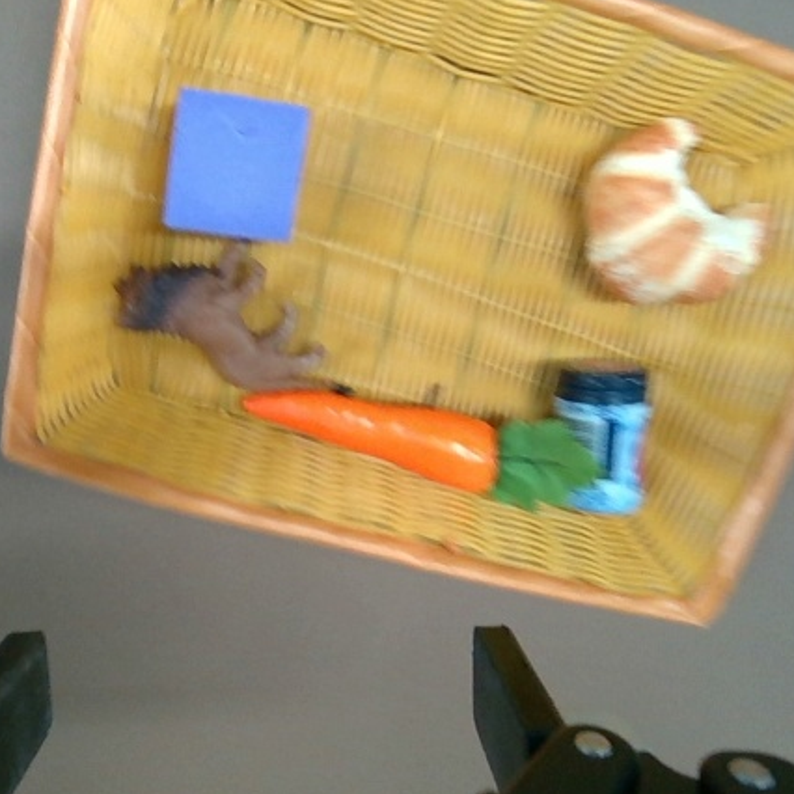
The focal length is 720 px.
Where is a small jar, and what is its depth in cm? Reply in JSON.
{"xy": [602, 405], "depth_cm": 38.3}
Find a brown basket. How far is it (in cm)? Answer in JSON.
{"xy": [466, 75], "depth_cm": 38.0}
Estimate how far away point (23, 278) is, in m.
0.332
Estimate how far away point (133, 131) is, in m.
0.368
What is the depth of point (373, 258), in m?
0.401
